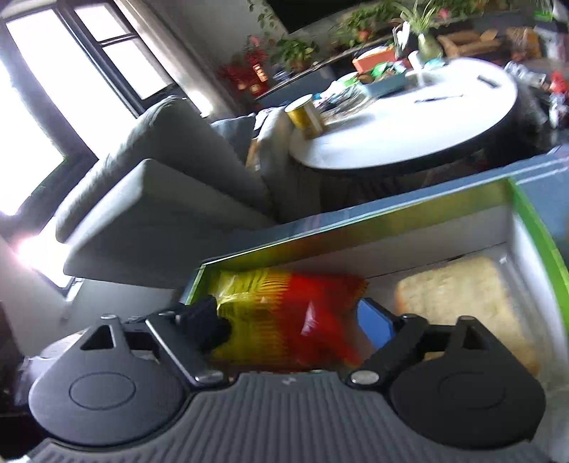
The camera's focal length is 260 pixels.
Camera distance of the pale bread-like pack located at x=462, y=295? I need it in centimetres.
12.1
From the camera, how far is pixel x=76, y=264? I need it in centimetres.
54.2
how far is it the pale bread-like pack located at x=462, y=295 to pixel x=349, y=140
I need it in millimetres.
586
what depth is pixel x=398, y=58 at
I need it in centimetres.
77.8
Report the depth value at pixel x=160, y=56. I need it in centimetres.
157.1
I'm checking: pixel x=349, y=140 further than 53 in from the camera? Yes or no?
no
